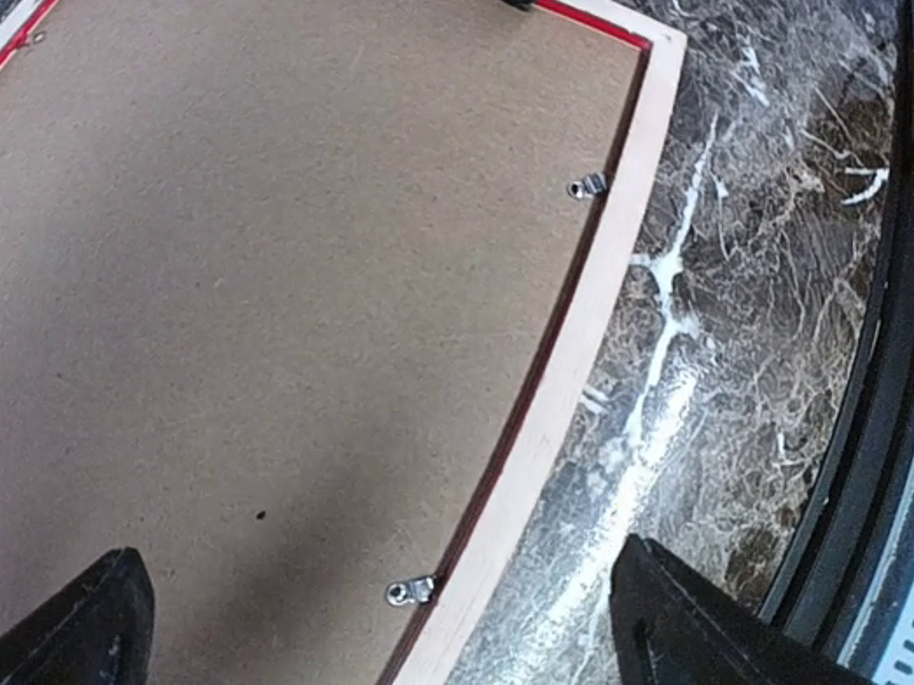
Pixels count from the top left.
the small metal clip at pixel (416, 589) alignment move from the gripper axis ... 0.01m to the right, 0.09m down
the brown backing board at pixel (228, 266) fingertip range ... 0.16m
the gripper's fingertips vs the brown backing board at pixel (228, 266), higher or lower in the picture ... lower
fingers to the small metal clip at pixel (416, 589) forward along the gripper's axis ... 0.07m
